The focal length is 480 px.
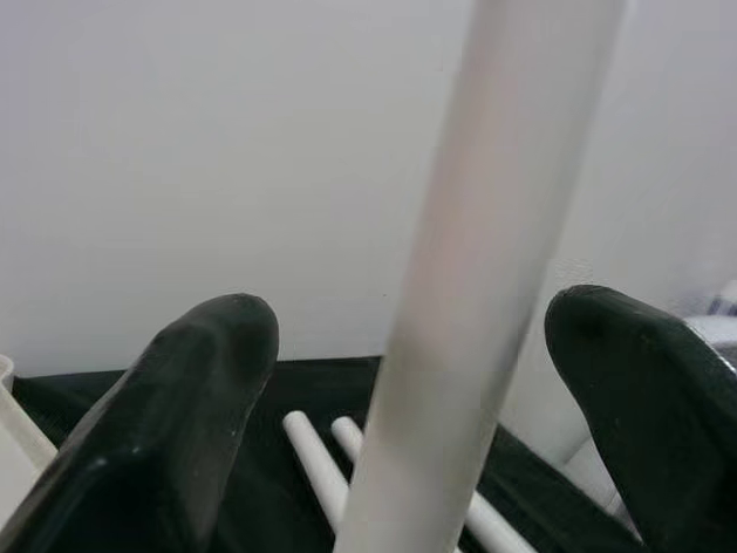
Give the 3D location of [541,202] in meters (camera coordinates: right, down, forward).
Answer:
(0.034, -0.014, 0.091)

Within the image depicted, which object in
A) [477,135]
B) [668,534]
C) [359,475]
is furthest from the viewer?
[359,475]

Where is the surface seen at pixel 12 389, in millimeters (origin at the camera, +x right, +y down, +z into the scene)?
(-357, 113, 471)

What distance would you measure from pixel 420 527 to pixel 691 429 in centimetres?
6.1

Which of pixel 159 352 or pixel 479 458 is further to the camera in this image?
pixel 479 458

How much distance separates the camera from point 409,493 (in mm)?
101

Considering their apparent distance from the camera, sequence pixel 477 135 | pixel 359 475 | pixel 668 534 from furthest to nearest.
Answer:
pixel 359 475 → pixel 477 135 → pixel 668 534

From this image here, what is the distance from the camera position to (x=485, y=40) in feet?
0.29

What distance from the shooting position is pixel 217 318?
0.266 feet

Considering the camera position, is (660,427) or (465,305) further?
(465,305)

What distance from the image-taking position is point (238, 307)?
0.290 feet

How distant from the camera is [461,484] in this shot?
0.335 ft

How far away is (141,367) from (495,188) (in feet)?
0.22

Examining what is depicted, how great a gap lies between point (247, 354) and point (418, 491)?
48 millimetres

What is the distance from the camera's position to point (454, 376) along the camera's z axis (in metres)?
0.10

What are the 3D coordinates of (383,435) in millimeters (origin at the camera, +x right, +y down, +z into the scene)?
(3, 35, 102)

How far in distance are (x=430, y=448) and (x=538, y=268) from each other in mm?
43

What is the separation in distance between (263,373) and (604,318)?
0.210ft

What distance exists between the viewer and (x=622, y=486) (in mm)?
77

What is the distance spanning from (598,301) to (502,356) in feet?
0.07

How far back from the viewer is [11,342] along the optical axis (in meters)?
0.48

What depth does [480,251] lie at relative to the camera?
9.1cm

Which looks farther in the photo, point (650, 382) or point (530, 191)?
point (530, 191)
